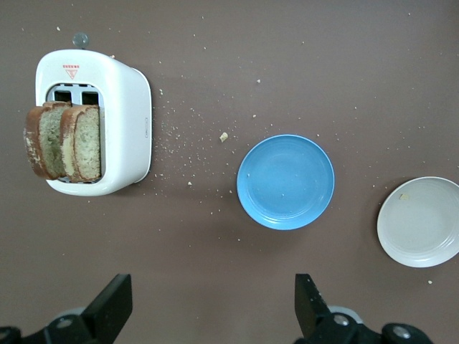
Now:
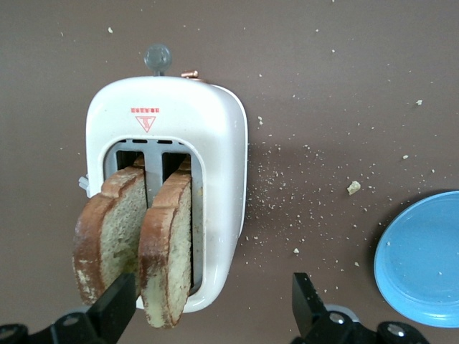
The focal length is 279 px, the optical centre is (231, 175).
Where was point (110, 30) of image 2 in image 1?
[58, 28]
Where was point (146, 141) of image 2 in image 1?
[72, 85]
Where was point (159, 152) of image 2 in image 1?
[80, 91]
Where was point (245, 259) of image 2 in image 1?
[155, 191]
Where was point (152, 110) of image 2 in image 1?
[75, 66]
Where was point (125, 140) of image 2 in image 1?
[59, 84]
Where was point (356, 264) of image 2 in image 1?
[230, 191]
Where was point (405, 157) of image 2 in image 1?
[254, 116]
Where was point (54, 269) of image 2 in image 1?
[9, 208]
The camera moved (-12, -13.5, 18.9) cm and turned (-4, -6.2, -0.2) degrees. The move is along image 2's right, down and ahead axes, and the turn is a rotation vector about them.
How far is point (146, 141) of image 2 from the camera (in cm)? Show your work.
In image 1: (72, 85)
Lens distortion: small
Without the rotation = (72, 85) rotated by (4, 6.2, 0.2) degrees = (107, 68)
Parallax in y = 68 - 141 = -73 px
Pixels from centre = 68 - 175 = -107 px
Depth = (focal length * move down - pixels from centre * move ahead) / parallax = (279 * (-13.5) - (-107) * 18.9) / (-73) = (-3766.5 - (-2022.3)) / (-73) = -1744.2 / (-73) = 23.9 cm
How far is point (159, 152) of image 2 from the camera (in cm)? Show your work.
In image 1: (80, 91)
Lens distortion: small
Without the rotation = (80, 91) rotated by (4, 6.2, 0.2) degrees = (114, 74)
Parallax in y = 74 - 152 = -78 px
Pixels from centre = 74 - 175 = -101 px
Depth = (focal length * move down - pixels from centre * move ahead) / parallax = (279 * (-13.5) - (-101) * 18.9) / (-78) = (-3766.5 - (-1908.9)) / (-78) = -1857.6 / (-78) = 23.8 cm
